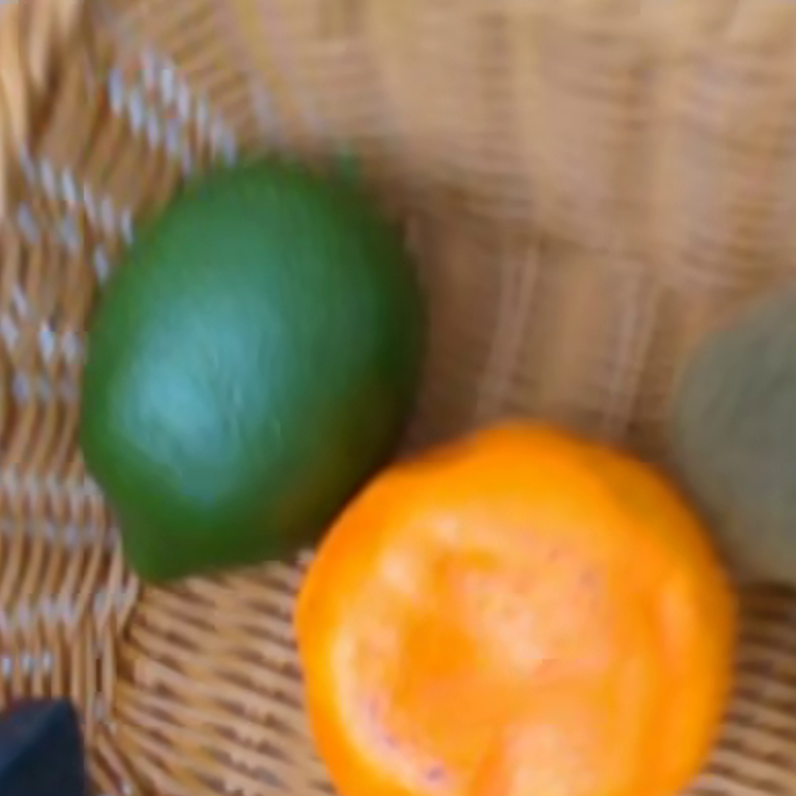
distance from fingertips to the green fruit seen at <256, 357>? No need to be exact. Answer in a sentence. Distance is 0.12 meters.
